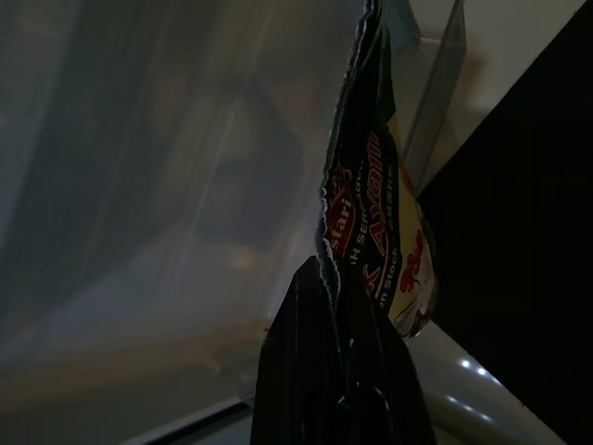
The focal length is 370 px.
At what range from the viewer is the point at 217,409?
1.080 ft

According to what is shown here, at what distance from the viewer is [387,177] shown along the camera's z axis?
0.453 feet

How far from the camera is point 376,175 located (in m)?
0.129

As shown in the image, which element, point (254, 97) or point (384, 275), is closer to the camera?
point (384, 275)

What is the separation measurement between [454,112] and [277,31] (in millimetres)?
518

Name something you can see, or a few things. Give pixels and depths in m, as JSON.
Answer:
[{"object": "seal", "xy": [357, 233], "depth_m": 0.114}]

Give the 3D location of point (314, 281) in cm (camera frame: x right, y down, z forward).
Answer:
(0.4, 1.3, 8.3)

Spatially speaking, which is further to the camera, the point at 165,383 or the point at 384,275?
the point at 165,383

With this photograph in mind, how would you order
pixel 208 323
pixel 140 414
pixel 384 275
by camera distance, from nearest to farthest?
pixel 384 275
pixel 140 414
pixel 208 323

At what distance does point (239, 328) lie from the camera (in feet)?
1.328

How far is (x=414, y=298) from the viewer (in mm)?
168

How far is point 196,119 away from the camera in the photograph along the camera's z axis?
281 millimetres

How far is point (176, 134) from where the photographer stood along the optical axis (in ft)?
0.896

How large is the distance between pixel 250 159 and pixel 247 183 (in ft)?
0.070

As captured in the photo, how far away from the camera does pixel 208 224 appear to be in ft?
1.048

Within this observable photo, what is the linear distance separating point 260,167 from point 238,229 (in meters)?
0.062

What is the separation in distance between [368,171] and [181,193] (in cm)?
20.4

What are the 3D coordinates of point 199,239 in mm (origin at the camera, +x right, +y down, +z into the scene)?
(-84, 16, 318)
